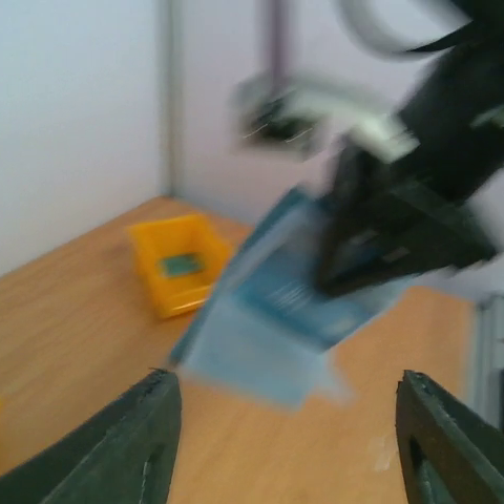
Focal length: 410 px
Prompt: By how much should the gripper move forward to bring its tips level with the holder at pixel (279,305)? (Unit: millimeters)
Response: 150 millimeters

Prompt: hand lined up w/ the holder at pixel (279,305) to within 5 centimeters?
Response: no

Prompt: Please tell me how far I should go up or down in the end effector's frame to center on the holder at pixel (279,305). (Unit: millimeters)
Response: down 75 millimeters

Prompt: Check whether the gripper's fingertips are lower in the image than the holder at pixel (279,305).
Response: yes

